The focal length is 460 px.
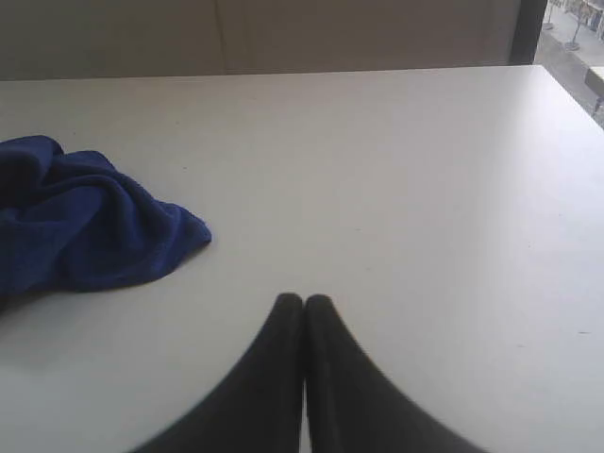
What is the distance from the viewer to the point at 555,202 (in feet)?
1.334

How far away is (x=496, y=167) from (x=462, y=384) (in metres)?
0.253

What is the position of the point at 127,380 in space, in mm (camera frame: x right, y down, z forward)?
(-104, 104, 283)

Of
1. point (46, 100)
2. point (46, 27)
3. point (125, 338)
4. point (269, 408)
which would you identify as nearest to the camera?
point (269, 408)

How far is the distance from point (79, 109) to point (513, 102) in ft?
1.842

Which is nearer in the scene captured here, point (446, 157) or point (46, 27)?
point (446, 157)

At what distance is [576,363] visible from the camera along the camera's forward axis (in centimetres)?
27.9

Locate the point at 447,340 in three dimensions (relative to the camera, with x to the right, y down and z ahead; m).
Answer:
(0.093, 0.084, 0.296)

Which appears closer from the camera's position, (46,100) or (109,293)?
(109,293)

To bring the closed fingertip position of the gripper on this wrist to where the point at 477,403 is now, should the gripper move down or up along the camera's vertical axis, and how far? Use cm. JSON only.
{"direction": "down", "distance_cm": 7.5}

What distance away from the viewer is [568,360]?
0.281 metres

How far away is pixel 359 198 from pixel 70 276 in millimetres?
245

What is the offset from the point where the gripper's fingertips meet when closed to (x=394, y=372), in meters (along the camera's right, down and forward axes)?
(0.055, 0.065, 0.160)

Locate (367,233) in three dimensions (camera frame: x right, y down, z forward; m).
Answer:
(0.056, 0.021, 0.385)

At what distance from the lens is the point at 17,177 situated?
345 mm

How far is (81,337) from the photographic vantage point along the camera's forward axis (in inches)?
12.25

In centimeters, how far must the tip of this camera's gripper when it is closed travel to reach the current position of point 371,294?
21.7

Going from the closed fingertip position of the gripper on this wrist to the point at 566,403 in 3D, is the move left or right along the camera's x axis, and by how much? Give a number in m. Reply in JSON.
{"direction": "right", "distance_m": 0.145}

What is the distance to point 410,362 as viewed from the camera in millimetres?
284

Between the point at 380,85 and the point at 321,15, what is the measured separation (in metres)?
0.293

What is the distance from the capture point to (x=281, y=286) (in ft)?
1.118

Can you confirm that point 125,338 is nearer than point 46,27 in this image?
Yes

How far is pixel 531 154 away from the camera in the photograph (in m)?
0.474

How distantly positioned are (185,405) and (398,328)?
0.457 feet

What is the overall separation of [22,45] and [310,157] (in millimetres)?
682

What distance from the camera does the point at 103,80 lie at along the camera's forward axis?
715mm

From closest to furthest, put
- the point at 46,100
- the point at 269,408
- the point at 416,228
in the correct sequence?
1. the point at 269,408
2. the point at 416,228
3. the point at 46,100
